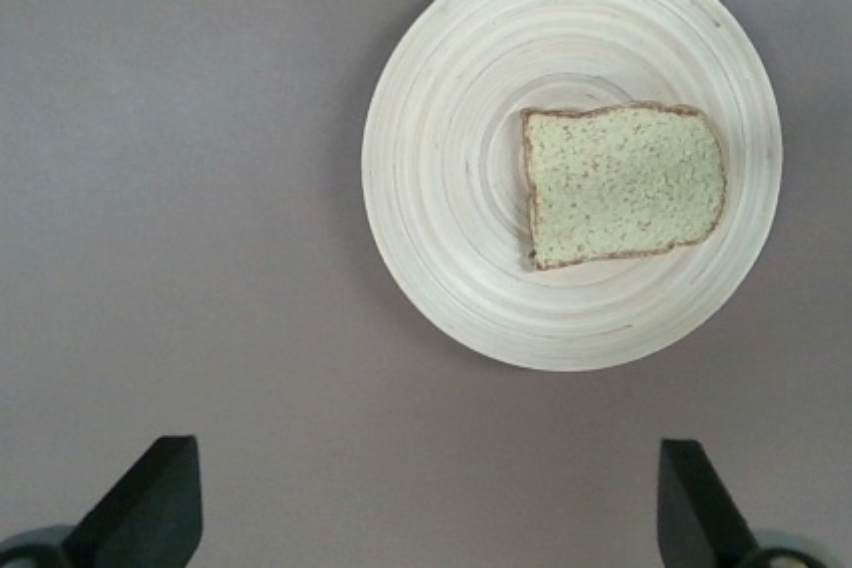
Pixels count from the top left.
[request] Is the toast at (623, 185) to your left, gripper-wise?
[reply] nope
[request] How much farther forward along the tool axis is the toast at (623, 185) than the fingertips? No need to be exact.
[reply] 40 centimeters
